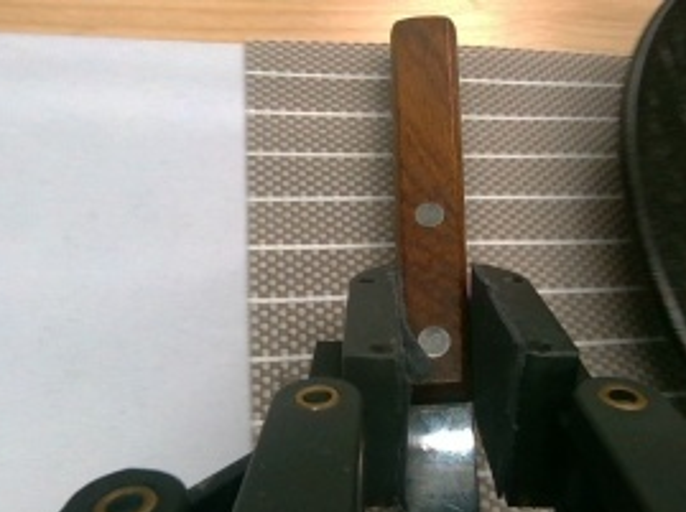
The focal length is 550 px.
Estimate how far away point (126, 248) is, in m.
0.117
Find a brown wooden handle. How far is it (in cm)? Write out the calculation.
Position in the image: (432, 248)
Endpoints: (399, 207), (463, 205)
Apparent span = √((463 - 399)² + (207 - 205)²) = 64 px
True span ≈ 1.2 cm
Depth = focal length × true span / apparent span = 550 × 1.2 / 64 = 10.3 cm
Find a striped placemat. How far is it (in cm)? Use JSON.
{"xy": [547, 212], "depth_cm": 13.4}
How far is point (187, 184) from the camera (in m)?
0.125
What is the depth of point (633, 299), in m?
0.127
